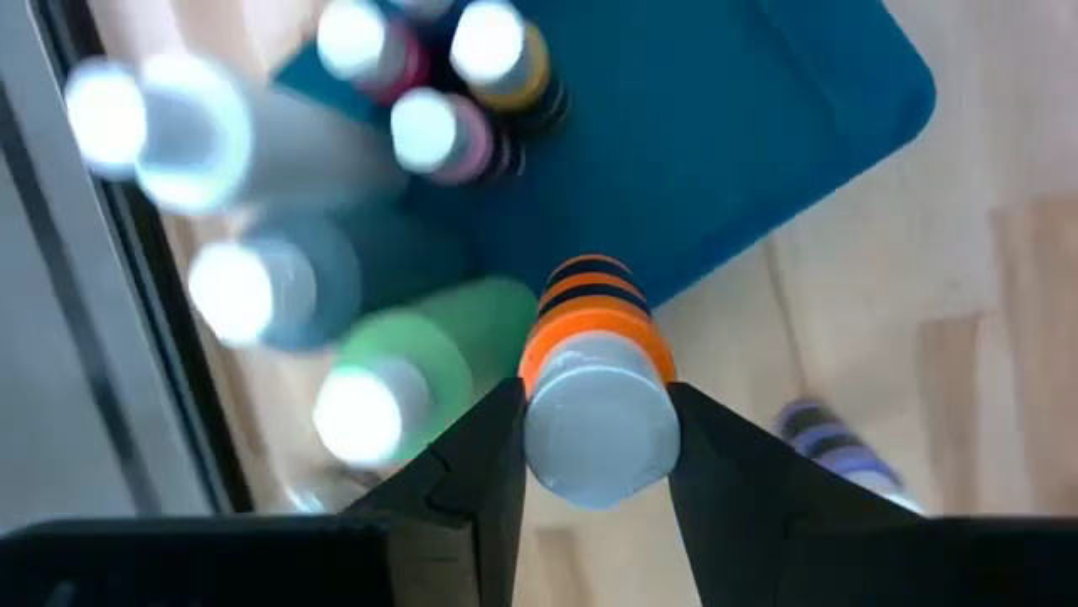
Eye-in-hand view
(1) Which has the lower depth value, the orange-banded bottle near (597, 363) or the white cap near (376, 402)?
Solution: orange-banded bottle
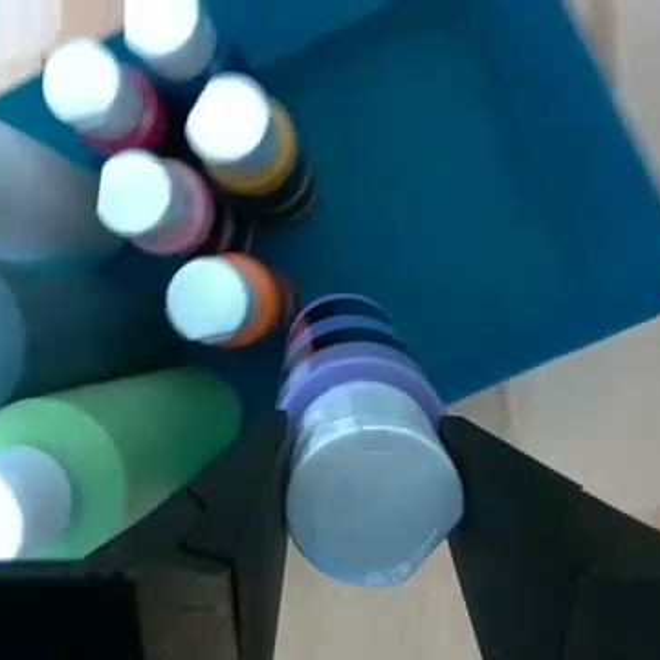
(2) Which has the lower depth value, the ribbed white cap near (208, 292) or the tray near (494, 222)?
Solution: ribbed white cap
